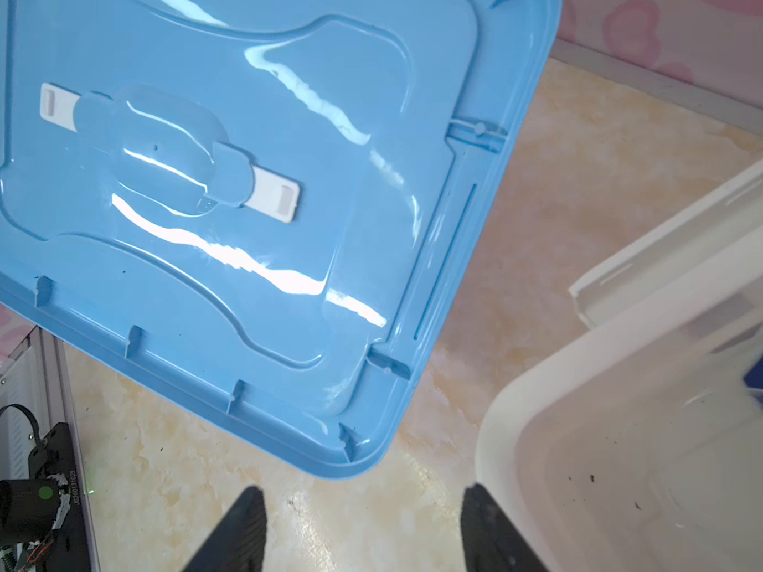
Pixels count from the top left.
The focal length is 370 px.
Q: Up or down from the gripper's aim in the wrist cam: how far to the white bin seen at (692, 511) (centimeters)? Just the number. Count up as positive.
A: -12.4
Q: If I wanted my jaws lined up with the white bin, how far would I slide sideways (centimeters)? Just the number. Positive means right.
A: 20.4
Q: Report the distance the white bin lies ahead of the fingertips along the gripper's heading. Answer in centimeters. Just the number.
A: 8.2
